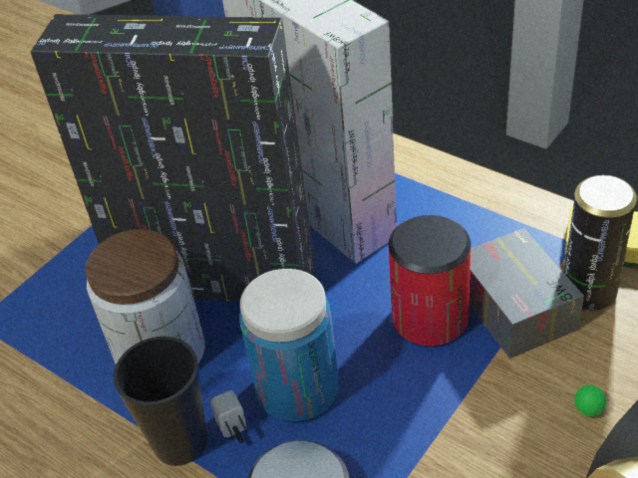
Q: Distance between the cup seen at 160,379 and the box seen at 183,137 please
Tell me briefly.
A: About 212 mm.
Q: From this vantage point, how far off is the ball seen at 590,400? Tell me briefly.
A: It's about 819 mm away.
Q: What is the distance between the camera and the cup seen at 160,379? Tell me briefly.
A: That's 831 mm.
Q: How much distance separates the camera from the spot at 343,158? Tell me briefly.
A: Roughly 895 mm.
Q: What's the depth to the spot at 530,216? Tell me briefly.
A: 1018 mm.
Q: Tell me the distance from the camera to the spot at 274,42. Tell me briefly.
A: The spot at 274,42 sits about 761 mm away.
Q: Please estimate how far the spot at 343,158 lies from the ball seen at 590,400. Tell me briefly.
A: The distance is about 311 mm.
